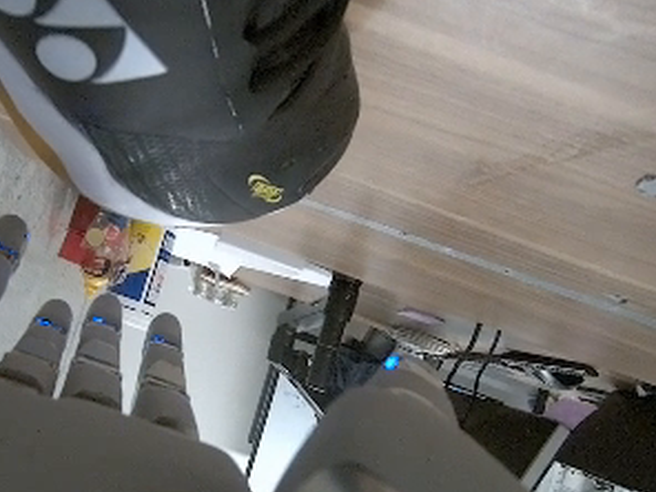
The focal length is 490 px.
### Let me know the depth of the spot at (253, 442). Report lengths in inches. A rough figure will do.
83 in

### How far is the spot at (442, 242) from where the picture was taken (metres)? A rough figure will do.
0.50 m

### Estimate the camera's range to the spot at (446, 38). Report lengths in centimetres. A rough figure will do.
24 cm

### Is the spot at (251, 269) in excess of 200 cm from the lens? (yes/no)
no

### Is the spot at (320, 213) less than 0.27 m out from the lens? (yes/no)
no

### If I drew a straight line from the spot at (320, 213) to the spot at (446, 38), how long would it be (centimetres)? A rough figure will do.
28 cm

